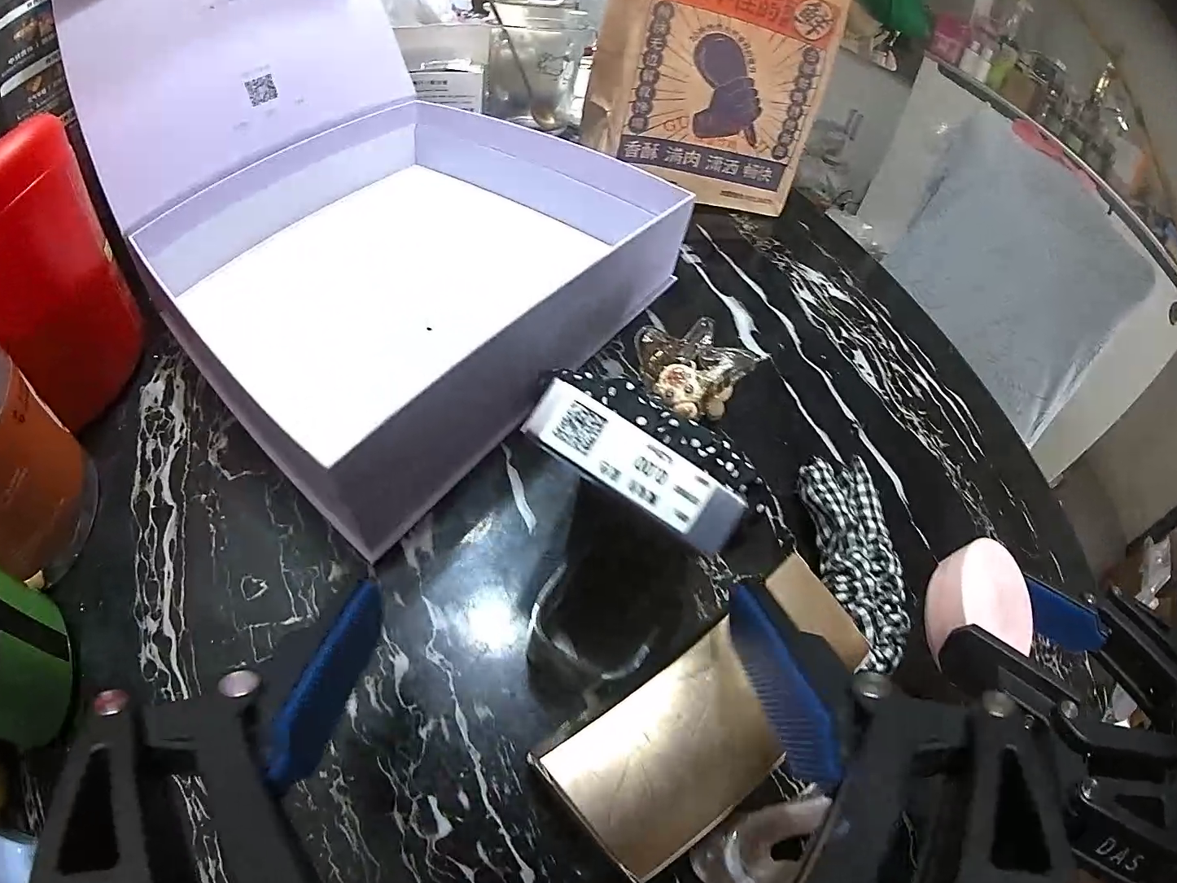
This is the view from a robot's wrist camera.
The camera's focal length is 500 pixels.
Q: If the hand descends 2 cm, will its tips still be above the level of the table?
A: Yep.
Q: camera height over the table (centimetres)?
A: 16.7
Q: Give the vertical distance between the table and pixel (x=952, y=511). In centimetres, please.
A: 0.0
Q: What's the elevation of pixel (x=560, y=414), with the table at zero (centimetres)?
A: 8.1
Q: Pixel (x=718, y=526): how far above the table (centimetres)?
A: 8.0
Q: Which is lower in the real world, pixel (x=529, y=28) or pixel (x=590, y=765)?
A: pixel (x=590, y=765)
